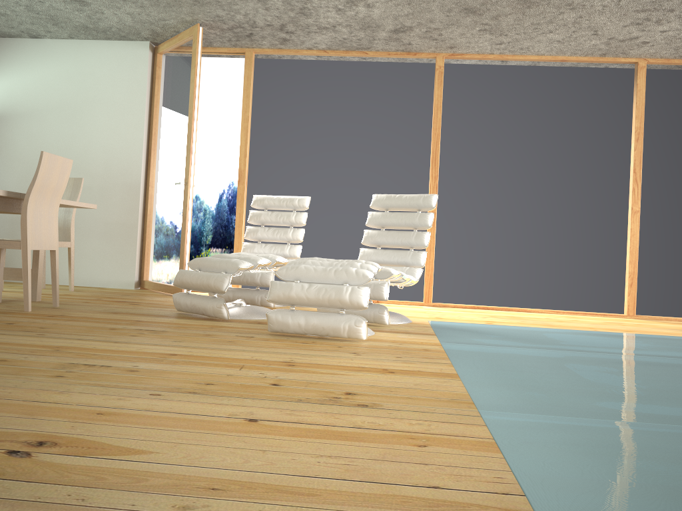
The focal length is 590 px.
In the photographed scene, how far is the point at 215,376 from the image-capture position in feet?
7.17

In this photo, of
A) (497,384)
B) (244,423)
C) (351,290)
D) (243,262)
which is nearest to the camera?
(244,423)

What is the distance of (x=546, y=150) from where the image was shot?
5624mm

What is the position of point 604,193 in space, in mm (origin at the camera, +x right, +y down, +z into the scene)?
(2483, -414, 5566)

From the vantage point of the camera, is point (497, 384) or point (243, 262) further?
point (243, 262)

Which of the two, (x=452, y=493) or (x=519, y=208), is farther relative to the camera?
(x=519, y=208)

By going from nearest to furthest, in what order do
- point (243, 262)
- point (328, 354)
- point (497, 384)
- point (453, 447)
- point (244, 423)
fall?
point (453, 447) < point (244, 423) < point (497, 384) < point (328, 354) < point (243, 262)

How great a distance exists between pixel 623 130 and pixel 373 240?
110 inches

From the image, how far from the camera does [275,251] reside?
206 inches

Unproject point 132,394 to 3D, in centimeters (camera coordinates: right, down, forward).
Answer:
(-66, 50, 187)

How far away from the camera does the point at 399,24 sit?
5059 mm

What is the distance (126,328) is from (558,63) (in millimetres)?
4579

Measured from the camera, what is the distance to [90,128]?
19.2 ft

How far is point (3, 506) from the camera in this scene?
106 centimetres

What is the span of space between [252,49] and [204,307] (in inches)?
123

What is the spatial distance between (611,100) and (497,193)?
1372 mm

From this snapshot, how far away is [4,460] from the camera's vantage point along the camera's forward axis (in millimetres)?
1268

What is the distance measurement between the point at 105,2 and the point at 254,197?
6.71 ft

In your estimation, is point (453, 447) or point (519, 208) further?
point (519, 208)

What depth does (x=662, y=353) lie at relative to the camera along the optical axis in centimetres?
337

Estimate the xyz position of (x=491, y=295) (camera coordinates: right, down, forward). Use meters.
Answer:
(1.44, 0.55, 5.63)

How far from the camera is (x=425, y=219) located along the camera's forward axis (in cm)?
450

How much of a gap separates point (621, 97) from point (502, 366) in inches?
155
